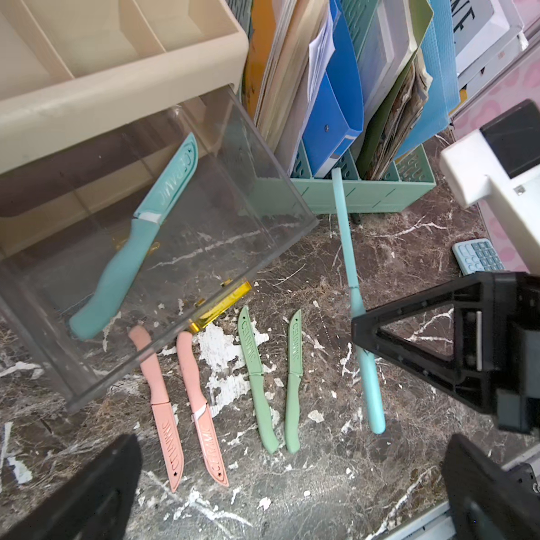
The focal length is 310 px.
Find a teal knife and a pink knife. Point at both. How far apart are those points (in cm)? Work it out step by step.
Teal knife: at (87, 323), depth ~ 19.4 cm
Pink knife: at (164, 419), depth ~ 34.0 cm
Offset in the image plane ~ 12.0 cm
Depth offset = 34.0 - 19.4 = 14.6 cm
Total distance = sqrt(offset in the image plane**2 + depth offset**2) = sqrt(12.0**2 + 14.6**2) = 18.9 cm
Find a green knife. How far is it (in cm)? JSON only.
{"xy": [247, 336], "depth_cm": 40.4}
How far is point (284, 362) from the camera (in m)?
0.420
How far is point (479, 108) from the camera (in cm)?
77.7
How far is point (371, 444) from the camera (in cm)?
43.8
